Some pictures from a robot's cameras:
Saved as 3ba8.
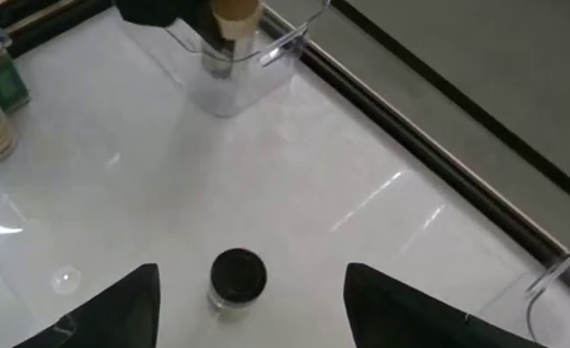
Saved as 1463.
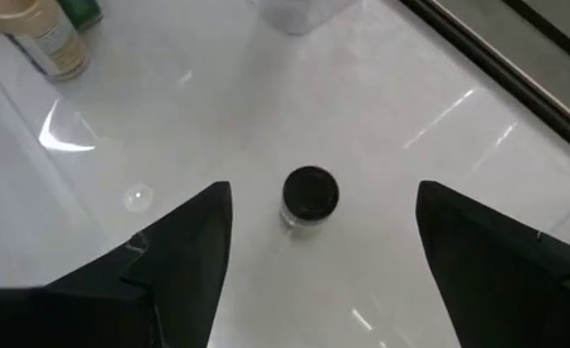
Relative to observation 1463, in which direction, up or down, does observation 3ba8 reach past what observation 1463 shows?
up
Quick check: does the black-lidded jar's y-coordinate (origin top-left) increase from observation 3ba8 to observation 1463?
no
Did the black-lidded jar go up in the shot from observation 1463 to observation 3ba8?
no
